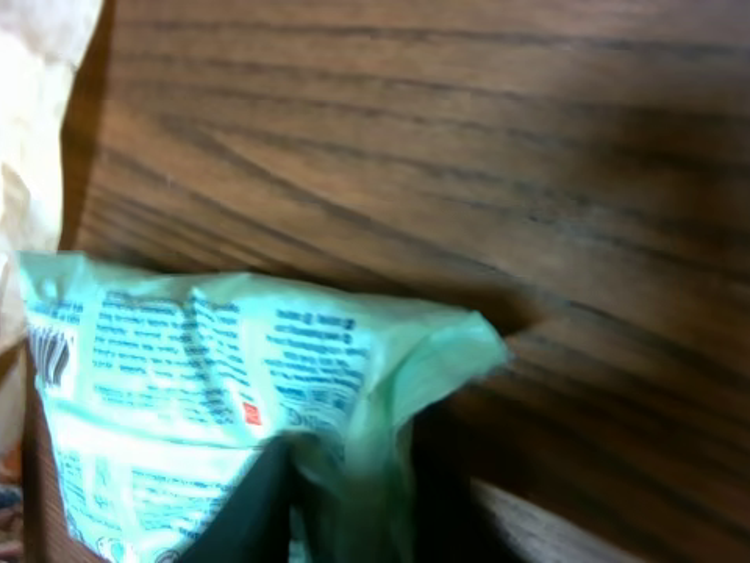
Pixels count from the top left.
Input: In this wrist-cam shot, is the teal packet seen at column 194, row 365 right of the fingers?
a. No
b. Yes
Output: a
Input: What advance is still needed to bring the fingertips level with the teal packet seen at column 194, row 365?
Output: 15 millimetres
